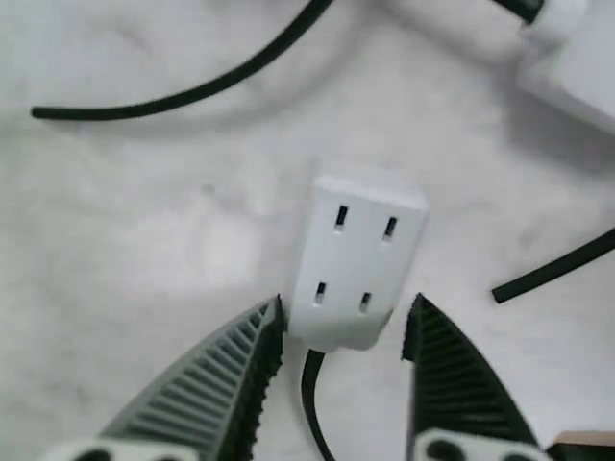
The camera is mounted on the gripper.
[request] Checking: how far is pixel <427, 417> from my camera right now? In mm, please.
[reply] 86 mm.
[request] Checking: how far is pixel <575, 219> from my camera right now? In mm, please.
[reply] 129 mm.
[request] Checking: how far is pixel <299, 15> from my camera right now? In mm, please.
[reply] 99 mm.
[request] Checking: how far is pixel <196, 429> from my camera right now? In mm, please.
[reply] 82 mm.
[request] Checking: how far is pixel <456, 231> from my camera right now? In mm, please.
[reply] 131 mm.
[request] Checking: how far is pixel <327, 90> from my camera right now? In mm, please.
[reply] 116 mm.
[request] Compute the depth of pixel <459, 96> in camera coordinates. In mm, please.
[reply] 116 mm.
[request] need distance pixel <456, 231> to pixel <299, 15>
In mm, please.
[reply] 75 mm.
